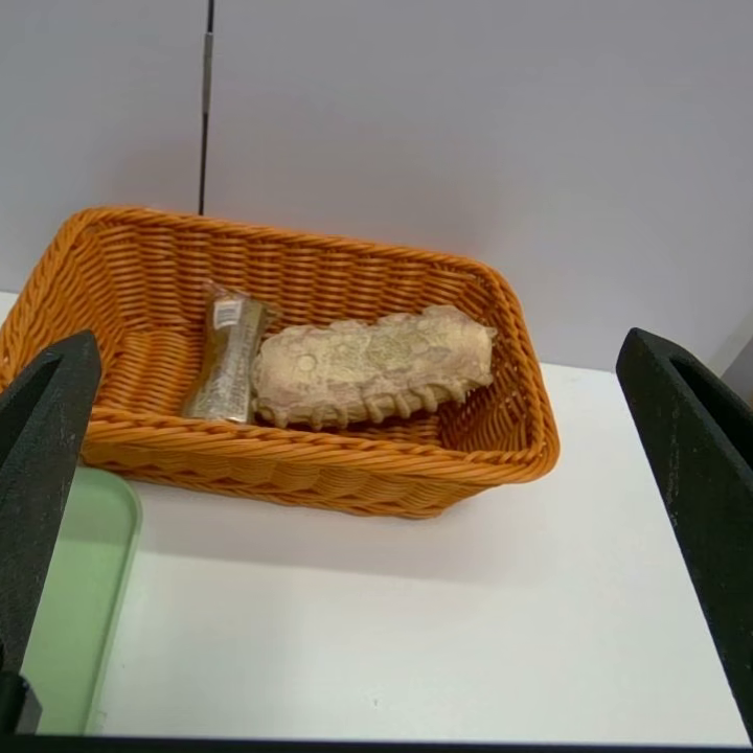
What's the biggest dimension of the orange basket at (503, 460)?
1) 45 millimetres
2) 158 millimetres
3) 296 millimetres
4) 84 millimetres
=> 3) 296 millimetres
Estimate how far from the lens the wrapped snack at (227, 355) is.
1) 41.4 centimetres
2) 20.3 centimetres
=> 1) 41.4 centimetres
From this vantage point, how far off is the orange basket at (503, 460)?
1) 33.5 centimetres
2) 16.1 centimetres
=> 1) 33.5 centimetres
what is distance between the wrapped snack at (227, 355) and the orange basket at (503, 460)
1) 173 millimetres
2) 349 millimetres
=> 1) 173 millimetres
